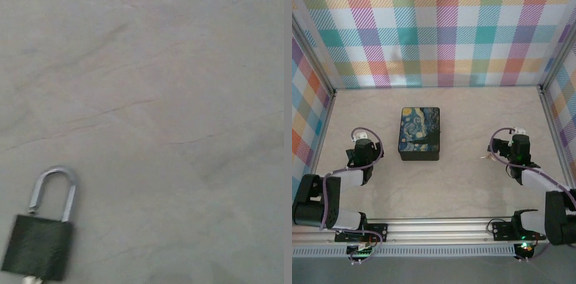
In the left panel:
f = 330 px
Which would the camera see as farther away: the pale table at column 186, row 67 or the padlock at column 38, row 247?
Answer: pale table
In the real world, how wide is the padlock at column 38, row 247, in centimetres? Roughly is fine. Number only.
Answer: 3
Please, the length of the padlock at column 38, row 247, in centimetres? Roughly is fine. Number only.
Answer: 6
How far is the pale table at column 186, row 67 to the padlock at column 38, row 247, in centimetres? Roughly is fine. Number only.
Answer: 14
